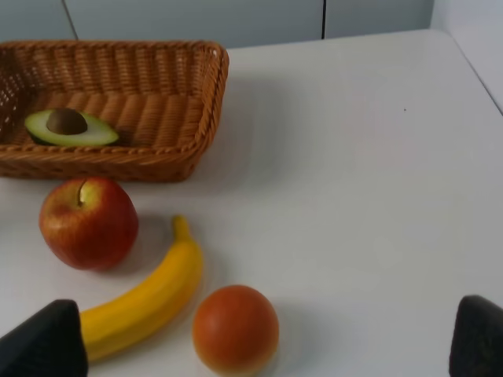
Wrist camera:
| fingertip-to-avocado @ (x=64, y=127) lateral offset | left by 0.189 m |
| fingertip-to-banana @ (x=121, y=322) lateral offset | left by 0.102 m |
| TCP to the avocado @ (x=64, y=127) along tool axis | 0.368 m |
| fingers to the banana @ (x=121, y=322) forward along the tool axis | 0.198 m |
